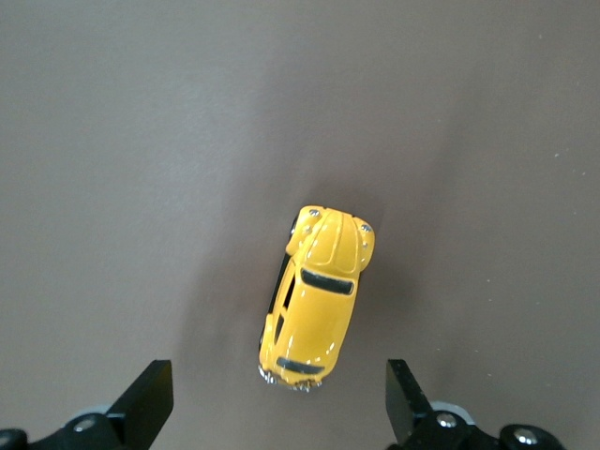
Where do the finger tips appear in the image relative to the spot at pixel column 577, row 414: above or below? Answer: Above.
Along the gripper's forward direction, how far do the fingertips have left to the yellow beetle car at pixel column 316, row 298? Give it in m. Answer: Approximately 0.030 m.
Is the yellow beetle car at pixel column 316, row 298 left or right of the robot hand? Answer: Right.
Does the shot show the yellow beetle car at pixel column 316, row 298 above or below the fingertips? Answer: Above.
